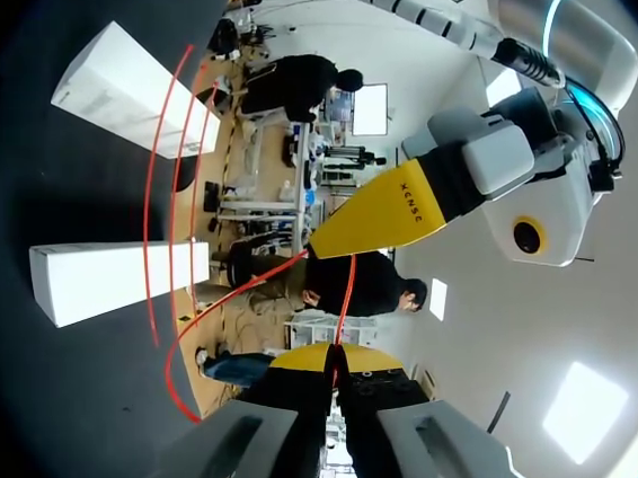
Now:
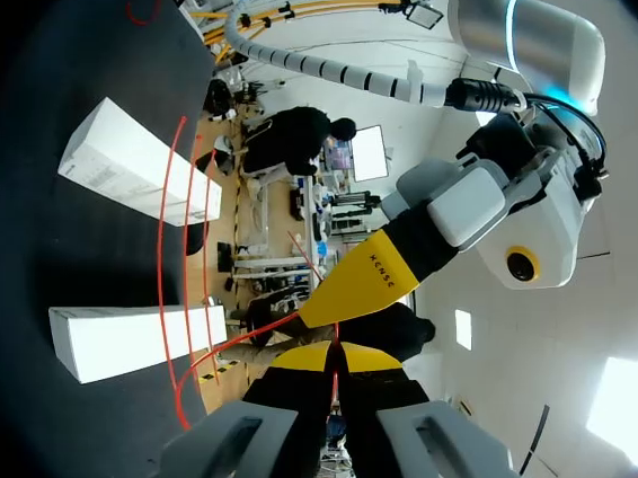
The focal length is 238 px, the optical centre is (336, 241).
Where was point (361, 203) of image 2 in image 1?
[354, 157]
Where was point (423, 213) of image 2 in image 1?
[456, 153]
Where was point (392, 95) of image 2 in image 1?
[444, 35]
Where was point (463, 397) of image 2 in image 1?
[429, 367]
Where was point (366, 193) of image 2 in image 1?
[361, 148]
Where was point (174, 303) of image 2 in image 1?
[158, 239]
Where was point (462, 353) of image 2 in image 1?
[434, 323]
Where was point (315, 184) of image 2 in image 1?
[311, 132]
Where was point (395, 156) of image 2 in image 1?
[396, 116]
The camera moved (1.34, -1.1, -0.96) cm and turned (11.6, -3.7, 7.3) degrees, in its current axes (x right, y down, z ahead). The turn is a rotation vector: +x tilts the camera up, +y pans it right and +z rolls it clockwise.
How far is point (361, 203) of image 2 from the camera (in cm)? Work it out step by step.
Match in image 1: (354, 157)
Lens distortion: small
Corrected for the turn = (354, 157) rotated by (-11.6, 3.7, -7.3) degrees = (361, 205)
Shift in y = 205 − 203 = 2 px, too small to triangulate
Estimated depth ≈ 403.5 cm
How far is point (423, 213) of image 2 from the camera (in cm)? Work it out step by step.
Match in image 1: (456, 153)
Lens distortion: too large to triangulate
Estimated depth ≈ 8.7 cm
